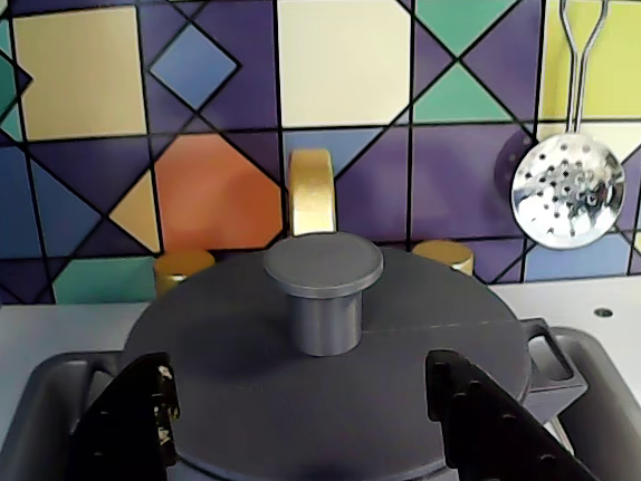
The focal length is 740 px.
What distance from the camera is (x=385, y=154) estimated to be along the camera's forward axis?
0.323 meters

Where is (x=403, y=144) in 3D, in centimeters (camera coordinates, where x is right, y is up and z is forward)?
(3.7, 4.2, 32.2)

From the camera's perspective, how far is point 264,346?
16.9 cm

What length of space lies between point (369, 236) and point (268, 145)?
6.4 cm

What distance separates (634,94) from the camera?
32.0cm

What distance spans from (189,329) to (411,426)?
0.204ft

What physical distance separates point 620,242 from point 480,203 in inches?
3.11

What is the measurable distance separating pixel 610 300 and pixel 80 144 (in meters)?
0.255

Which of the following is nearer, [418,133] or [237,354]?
[237,354]

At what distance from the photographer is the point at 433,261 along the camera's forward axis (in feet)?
0.675

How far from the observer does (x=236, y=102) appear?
31.0cm

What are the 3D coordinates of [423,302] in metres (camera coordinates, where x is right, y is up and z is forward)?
(0.026, -0.016, 0.185)

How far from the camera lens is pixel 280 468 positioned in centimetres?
13.2

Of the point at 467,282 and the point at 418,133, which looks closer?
the point at 467,282

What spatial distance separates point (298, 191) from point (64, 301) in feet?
0.517

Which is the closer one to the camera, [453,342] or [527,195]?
[453,342]

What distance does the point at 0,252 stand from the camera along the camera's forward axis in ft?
1.103

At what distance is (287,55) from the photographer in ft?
0.991

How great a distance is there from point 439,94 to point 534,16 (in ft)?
0.172

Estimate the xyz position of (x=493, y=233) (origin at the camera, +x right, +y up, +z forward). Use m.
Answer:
(0.082, 0.003, 0.345)

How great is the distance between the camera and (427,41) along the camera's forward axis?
30.3cm
